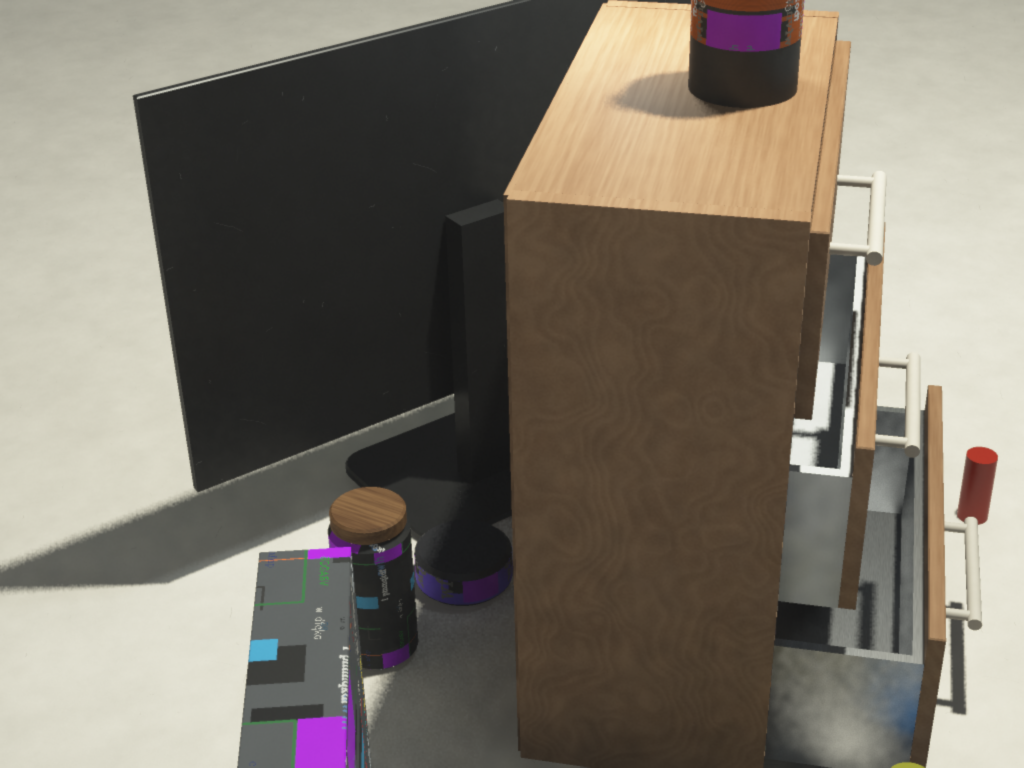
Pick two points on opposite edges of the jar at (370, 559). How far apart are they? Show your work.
Actual size ≈ 15.2 cm
Opposite edges: (366, 487), (378, 669)
Apparent size = sqrt((378 - 366)^2 + (669 - 487)^2) = 182 px
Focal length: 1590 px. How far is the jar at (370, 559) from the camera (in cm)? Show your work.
Depth = focal length * actual size / apparent size = 1590 * 15.2 / 182 = 132.8 cm
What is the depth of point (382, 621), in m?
1.268
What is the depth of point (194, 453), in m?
1.333
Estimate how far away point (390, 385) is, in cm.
142.7
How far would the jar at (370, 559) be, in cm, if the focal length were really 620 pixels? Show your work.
Depth = focal length * actual size / apparent size = 620 * 15.2 / 182 = 51.8 cm
